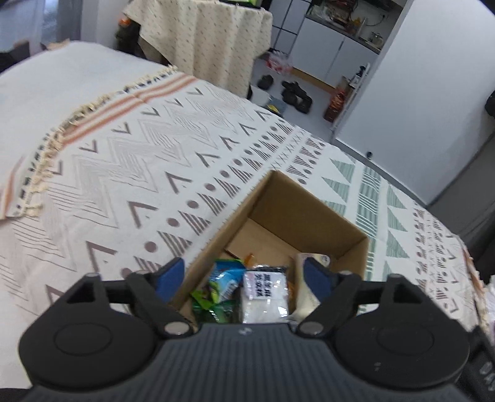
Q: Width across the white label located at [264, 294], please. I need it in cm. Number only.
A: 2.9
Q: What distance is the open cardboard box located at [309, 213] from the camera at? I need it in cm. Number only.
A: 27.9
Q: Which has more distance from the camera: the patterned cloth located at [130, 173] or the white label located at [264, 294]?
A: patterned cloth
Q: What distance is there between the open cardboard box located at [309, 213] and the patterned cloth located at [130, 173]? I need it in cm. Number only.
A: 27.3
